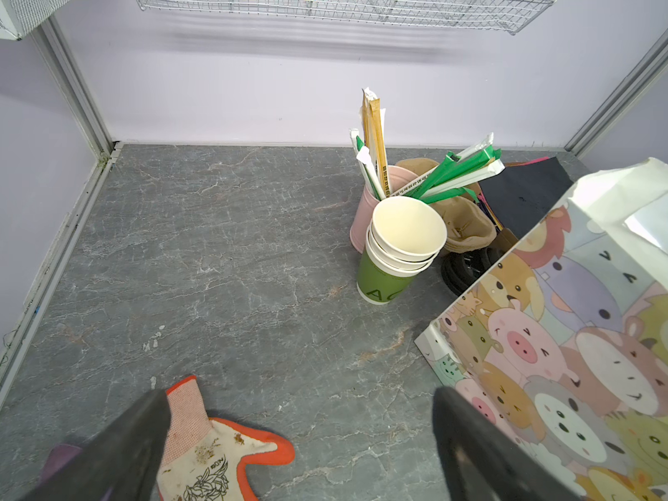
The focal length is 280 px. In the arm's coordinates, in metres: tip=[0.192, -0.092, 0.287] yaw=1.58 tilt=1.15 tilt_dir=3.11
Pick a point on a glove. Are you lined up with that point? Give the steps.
Glove: at (210, 447)
Spot straight below the gripper: (271, 461)
Error right in the picture ≈ -0.065 m
Error up in the picture ≈ 0.011 m
Picture right, in the arm's axes = (cos(yaw), sin(yaw)) = (cos(1.58), sin(1.58)) = (-0.009, 1.000)
Picture up, in the arm's axes = (-sin(yaw), cos(yaw)) = (-1.000, -0.009)
Move = error right · picture right + error up · picture up = -0.065 · (-0.009, 1.000) + 0.011 · (-1.000, -0.009) = (-0.010, -0.065) m
New position = tip + move = (0.192, -0.092) + (-0.010, -0.065) = (0.182, -0.157) m
Length of the move = √((-0.010)² + (-0.065)²) = 0.066 m
Lined up (within 0.02 m)? 0.066 ≥ 0.02, so no
